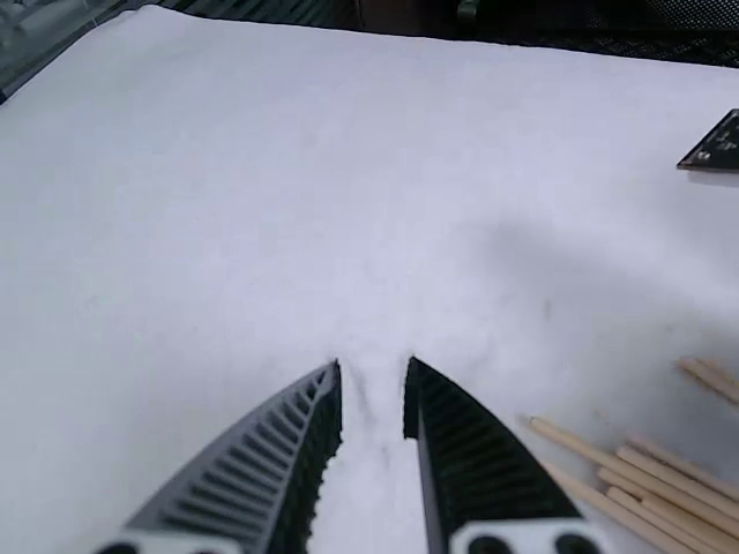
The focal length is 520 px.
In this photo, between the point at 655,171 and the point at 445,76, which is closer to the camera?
the point at 655,171

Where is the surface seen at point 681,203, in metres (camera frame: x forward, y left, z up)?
(0.297, -0.177, 0.042)

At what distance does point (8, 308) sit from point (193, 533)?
281mm

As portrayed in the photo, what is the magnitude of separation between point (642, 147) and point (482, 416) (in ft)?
0.95

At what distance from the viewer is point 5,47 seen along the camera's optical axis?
0.48 m

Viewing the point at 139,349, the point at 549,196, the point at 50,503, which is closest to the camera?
the point at 50,503

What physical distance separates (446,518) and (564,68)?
1.311 feet

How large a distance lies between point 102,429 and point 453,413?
19.5 cm

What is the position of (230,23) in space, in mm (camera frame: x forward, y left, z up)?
(508, 135, 247)

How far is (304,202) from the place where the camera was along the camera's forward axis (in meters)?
0.33

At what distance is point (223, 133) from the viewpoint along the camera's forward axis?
38.7cm

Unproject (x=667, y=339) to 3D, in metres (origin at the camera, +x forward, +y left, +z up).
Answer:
(0.242, -0.138, -0.028)

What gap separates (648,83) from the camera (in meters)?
0.38

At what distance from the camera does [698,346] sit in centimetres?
23.9

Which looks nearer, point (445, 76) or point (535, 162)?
point (535, 162)

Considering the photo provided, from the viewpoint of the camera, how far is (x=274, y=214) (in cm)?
32.3

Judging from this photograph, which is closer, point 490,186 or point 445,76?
point 490,186

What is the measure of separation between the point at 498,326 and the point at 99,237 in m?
0.24

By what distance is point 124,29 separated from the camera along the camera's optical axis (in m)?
0.52

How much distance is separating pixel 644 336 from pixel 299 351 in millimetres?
164

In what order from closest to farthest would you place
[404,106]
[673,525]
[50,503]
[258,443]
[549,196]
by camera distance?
[258,443] → [673,525] → [50,503] → [549,196] → [404,106]

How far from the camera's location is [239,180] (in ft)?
1.14

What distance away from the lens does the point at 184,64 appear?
1.515ft
